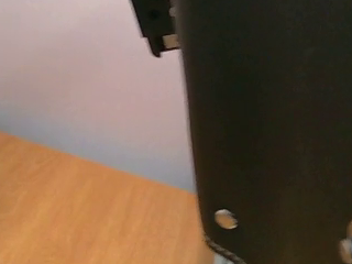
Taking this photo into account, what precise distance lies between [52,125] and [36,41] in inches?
6.97

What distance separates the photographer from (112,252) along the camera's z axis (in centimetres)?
64.3

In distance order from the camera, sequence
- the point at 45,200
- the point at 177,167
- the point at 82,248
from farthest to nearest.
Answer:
the point at 177,167
the point at 45,200
the point at 82,248

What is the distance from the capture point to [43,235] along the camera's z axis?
2.078 ft

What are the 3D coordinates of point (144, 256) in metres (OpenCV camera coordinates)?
(-0.047, 0.180, 0.651)

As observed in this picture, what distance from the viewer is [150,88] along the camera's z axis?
80.5 cm

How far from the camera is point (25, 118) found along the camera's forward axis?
86.7 cm

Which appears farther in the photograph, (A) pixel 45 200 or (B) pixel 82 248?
(A) pixel 45 200

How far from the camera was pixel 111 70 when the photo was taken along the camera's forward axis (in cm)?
80.0

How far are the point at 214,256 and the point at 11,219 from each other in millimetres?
314

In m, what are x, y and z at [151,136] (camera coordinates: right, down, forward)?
(-0.049, 0.006, 0.843)

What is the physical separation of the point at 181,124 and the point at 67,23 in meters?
0.288

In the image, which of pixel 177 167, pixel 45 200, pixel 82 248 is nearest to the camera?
pixel 82 248

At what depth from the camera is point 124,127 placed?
844 millimetres

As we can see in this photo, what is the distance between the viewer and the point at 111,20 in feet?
2.493

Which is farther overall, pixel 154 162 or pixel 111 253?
pixel 154 162

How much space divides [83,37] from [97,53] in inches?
1.55

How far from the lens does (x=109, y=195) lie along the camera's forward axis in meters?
0.756

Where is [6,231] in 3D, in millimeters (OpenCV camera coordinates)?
(-247, 145, 620)

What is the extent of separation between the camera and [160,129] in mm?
835

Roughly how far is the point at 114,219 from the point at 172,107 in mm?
235

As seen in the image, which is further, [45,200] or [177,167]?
[177,167]

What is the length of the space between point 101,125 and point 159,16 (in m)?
0.638
